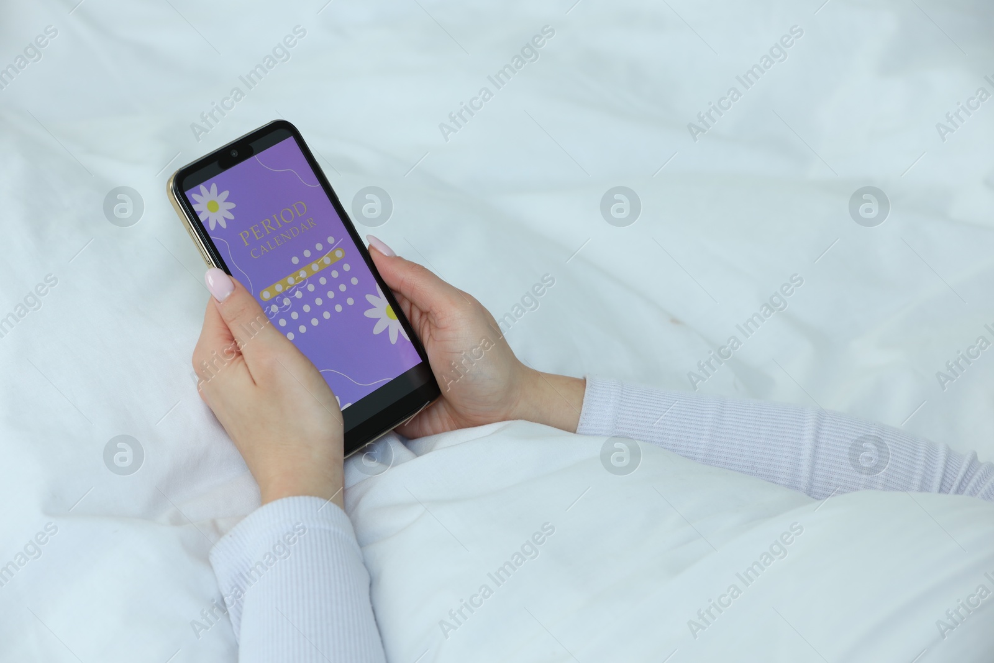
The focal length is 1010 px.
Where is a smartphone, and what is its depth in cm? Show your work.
Pixel: (307, 273)
Endpoints: (218, 150), (409, 416)
Size in pixels = sqrt((409 - 218)**2 + (416 - 150)**2) = 327 px
Real size ~ 14.8 cm
Distance = focal length * real size / size in pixels = 1010 * 14.8 / 327 = 45.7 cm
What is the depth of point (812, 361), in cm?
52.8
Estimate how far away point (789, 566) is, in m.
0.352
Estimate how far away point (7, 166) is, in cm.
44.7
